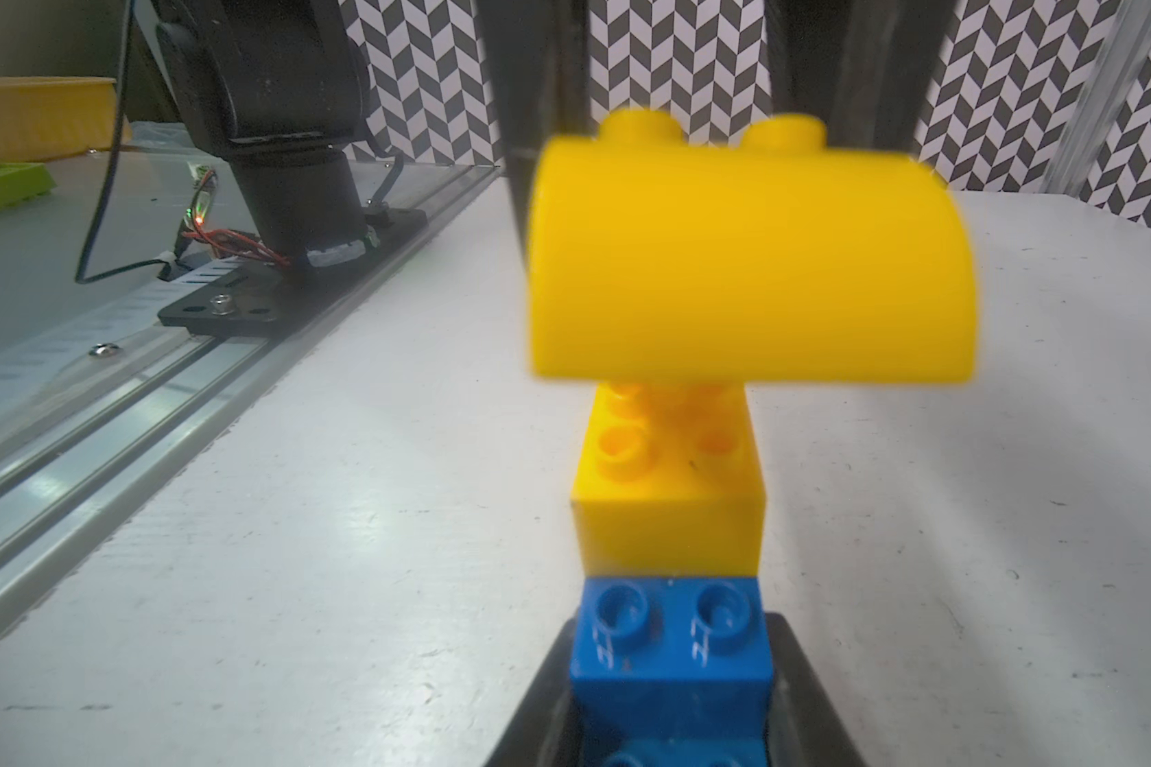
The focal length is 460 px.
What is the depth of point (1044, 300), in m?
0.317
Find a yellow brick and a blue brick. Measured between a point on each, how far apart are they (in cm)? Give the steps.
Yellow brick: at (668, 499), depth ≈ 6.7 cm
Blue brick: at (673, 671), depth ≈ 6.8 cm
Difference in the image plane ≈ 2.4 cm
Depth difference = 6.8 - 6.7 = 0.1 cm
Total distance = sqrt(difference in the image plane^2 + depth difference^2) = sqrt(2.4^2 + 0.1^2) = 2.4 cm
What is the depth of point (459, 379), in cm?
21.9
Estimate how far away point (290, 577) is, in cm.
13.6
